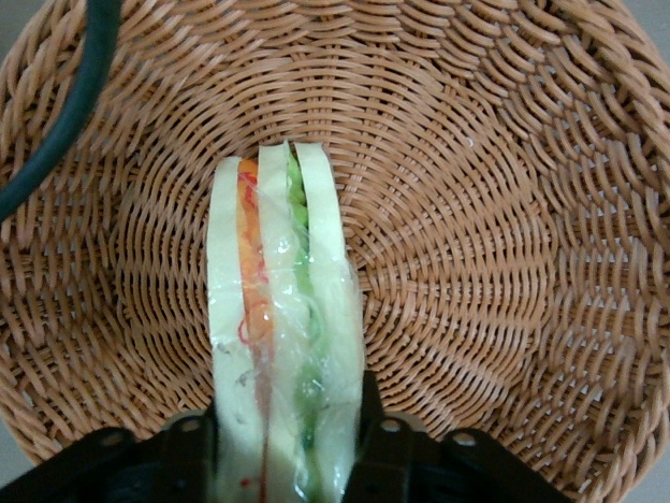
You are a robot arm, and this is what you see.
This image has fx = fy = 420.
Distance (the basket seen at (493, 209), the spot at (594, 425)) - 10.1 cm.
depth reading for the basket seen at (493, 209) - 18.8 cm.
range to the sandwich seen at (280, 338) - 12.9 cm.
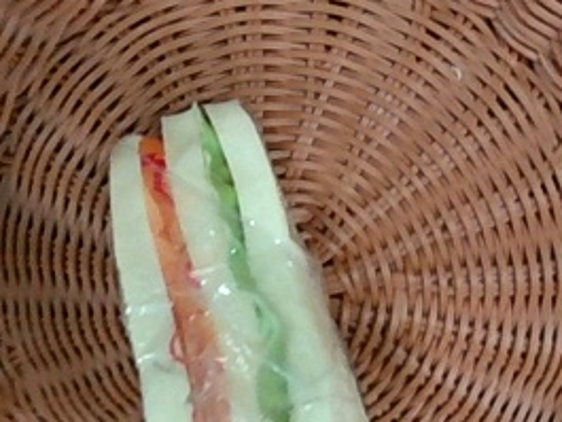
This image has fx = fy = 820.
Distance (the sandwich seen at (242, 370), the spot at (134, 117)) - 11.0 cm.
depth reading for the spot at (234, 111) - 25.3 cm.
range to the sandwich seen at (242, 370) - 20.5 cm.
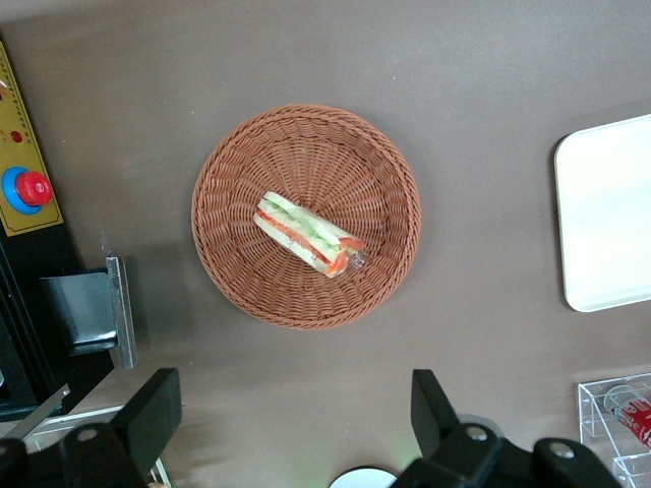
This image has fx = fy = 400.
Distance (the spot at (534, 50), the basket seen at (228, 273)) - 49.0 cm.
depth reading for the sandwich seen at (304, 234) - 46.2 cm.
range to the basket seen at (228, 273) - 53.7 cm.
